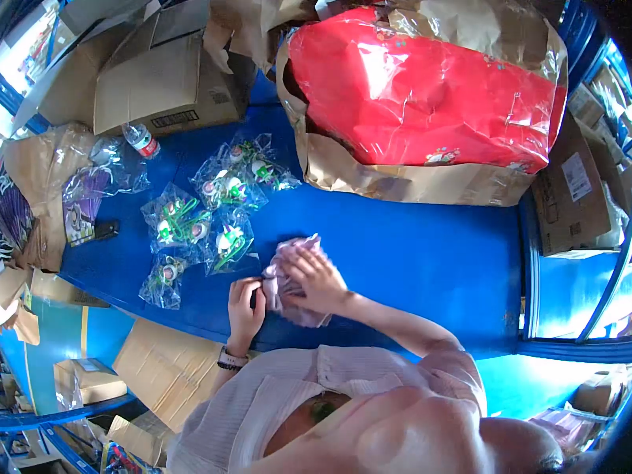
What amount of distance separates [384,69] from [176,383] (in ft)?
3.316

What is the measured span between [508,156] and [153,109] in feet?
2.180

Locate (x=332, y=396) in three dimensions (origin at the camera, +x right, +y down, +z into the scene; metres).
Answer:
(0.021, 0.169, 0.217)

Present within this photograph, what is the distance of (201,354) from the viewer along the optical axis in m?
0.729

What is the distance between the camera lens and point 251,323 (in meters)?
0.401

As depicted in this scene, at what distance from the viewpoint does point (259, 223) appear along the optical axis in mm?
493

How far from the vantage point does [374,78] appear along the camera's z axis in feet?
0.755

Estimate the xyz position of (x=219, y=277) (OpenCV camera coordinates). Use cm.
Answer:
(-20.1, 8.5, 47.3)

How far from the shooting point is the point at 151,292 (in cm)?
43.9

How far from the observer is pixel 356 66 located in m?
0.216

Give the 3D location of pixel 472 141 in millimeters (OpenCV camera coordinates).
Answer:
(244, -144, 295)

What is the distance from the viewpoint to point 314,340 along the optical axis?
0.423 meters

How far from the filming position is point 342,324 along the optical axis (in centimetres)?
43.9

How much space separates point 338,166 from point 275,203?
15.5cm

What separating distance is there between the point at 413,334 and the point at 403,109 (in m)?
0.355

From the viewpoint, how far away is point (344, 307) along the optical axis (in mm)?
410
